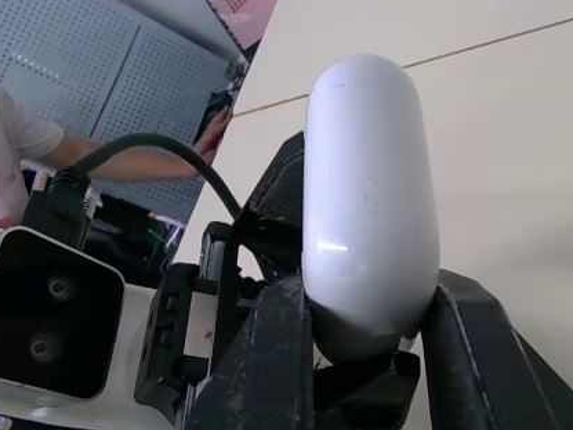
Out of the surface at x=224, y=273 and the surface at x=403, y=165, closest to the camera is the surface at x=403, y=165.
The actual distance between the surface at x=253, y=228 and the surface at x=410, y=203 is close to 3.5 inches.
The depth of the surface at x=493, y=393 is 2.4 inches.
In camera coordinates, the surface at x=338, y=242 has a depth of 3.1 inches.
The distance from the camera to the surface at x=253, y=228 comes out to 6.4 inches.
